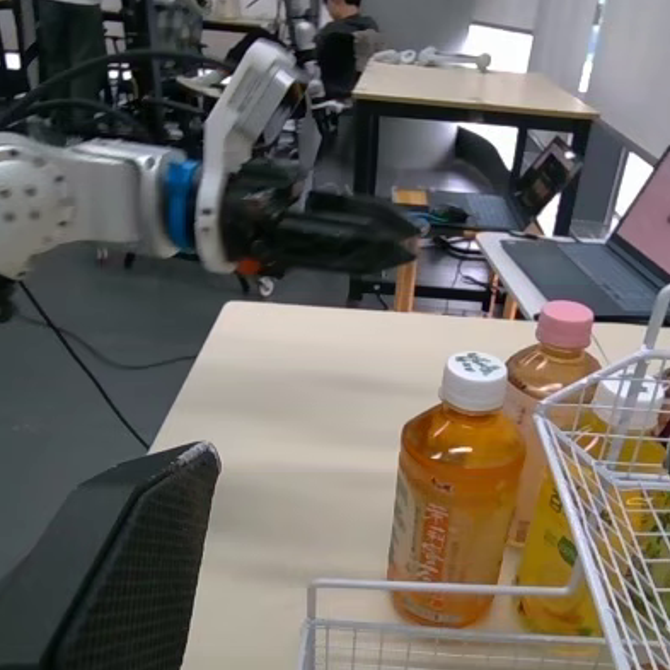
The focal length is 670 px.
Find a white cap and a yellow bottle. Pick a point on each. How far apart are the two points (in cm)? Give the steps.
White cap: pixel (474, 375), depth ~ 32.9 cm
Yellow bottle: pixel (548, 618), depth ~ 37.6 cm
Difference in the image plane ~ 14.3 cm
Depth difference = 37.6 - 32.9 = 4.7 cm
Total distance = sqrt(difference in the image plane**2 + depth difference**2) = sqrt(14.3**2 + 4.7**2) = 15.1 cm
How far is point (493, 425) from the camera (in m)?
0.34
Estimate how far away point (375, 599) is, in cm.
40.4
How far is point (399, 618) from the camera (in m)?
0.39
